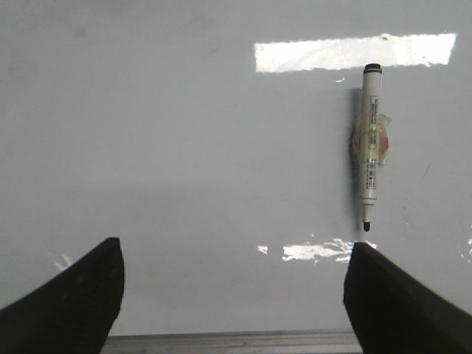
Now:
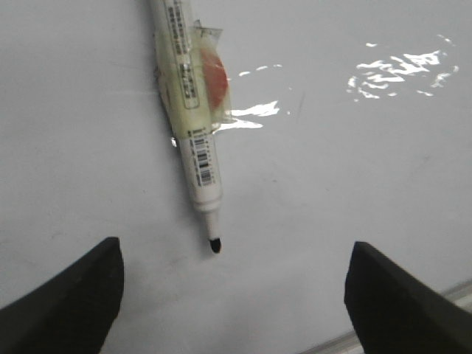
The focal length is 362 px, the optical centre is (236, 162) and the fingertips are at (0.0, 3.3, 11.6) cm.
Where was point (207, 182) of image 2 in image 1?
[372, 187]
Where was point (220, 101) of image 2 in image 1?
[384, 152]
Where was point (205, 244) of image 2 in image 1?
[358, 228]
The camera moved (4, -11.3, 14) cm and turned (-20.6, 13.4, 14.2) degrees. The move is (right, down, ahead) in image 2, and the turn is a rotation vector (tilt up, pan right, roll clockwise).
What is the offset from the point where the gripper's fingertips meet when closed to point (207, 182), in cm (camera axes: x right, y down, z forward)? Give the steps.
Same point in image 1: (372, 187)
Lens distortion: small
With the camera's turn undone = (372, 187) rotated by (20.6, -13.4, -14.2) degrees = (272, 33)
Parallax in y = 33 - 182 = -149 px
Pixels from centre = 33 - 162 = -129 px
Depth = (focal length × move down - pixels from centre × move ahead) / parallax = (362 × (-11.3) - (-129) × 14) / (-149) = (-4090.6 - (-1806)) / (-149) = -2284.6 / (-149) = 15.3 cm
Right of the camera = (x - centre x) × depth / focal length = (207 - 236) × 15.3 / 362 = -1.2 cm
Down from the camera = (y - centre y) × depth / focal length = (182 - 162) × 15.3 / 362 = 0.8 cm
Offset = (right, down, depth) - fingertips = (-1.2, 0.8, 15.3) - (0.0, 3.3, 11.6) = (-1.2, -2.5, 3.7) cm
Between the fingers? no
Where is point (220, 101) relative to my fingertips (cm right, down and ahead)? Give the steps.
Same point in image 1: (384, 152)
Lens distortion: small
With the camera's turn undone = (384, 152) rotated by (20.6, -13.4, -14.2) degrees = (278, -7)
Parallax in y = -7 - 101 = -108 px
Pixels from centre = -7 - 162 = -169 px
Depth = (focal length × move down - pixels from centre × move ahead) / parallax = (362 × (-11.3) - (-169) × 14) / (-108) = (-4090.6 - (-2366)) / (-108) = -1724.6 / (-108) = 16.0 cm
Right of the camera = (x - centre x) × depth / focal length = (220 - 236) × 16.0 / 362 = -0.7 cm
Down from the camera = (y - centre y) × depth / focal length = (101 - 162) × 16.0 / 362 = -2.7 cm
Offset = (right, down, depth) - fingertips = (-0.7, -2.7, 16.0) - (0.0, 3.3, 11.6) = (-0.7, -6.0, 4.4) cm
Between the fingers? no
